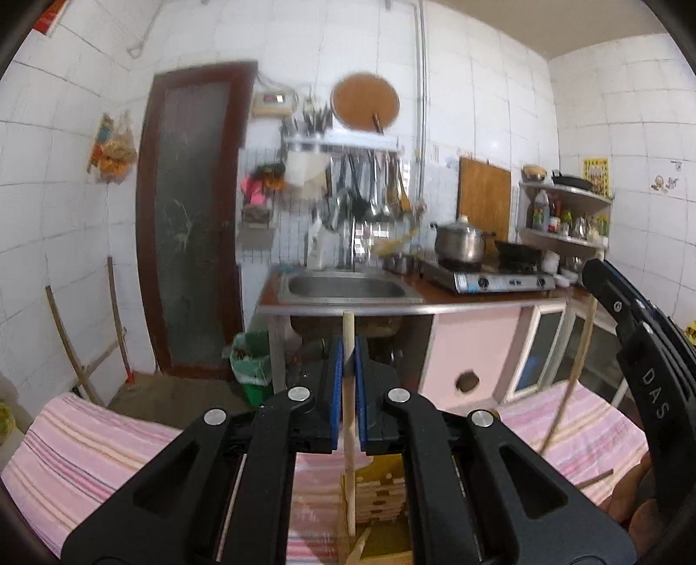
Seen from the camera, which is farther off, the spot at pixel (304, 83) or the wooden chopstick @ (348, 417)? the spot at pixel (304, 83)
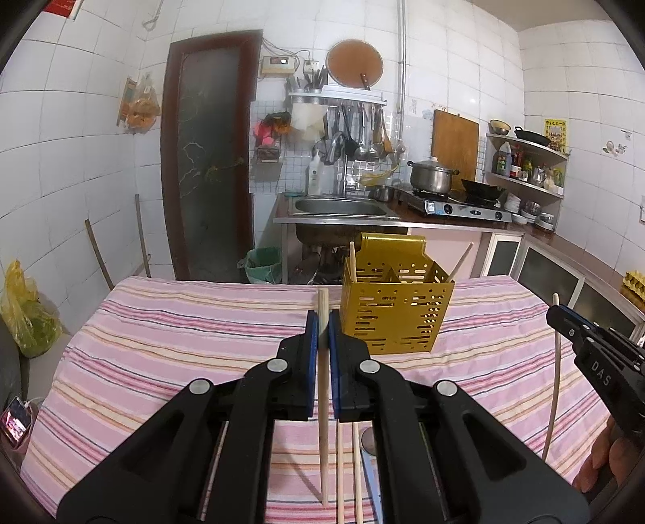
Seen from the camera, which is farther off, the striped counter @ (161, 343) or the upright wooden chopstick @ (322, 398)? the striped counter
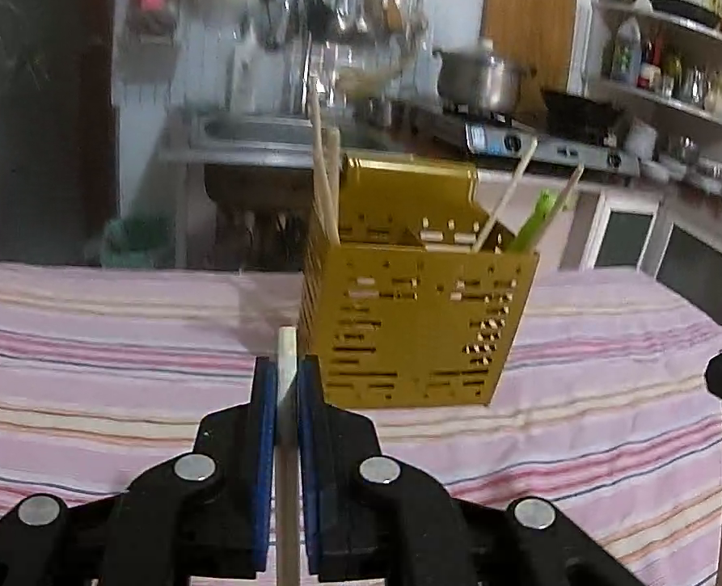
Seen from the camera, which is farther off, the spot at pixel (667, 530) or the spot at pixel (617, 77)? the spot at pixel (617, 77)
